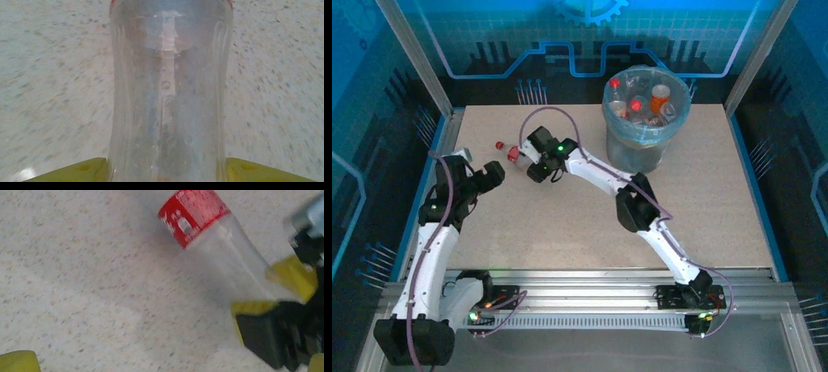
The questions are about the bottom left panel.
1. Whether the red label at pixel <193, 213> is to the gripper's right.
yes
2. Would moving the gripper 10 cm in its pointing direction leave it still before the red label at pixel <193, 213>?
yes
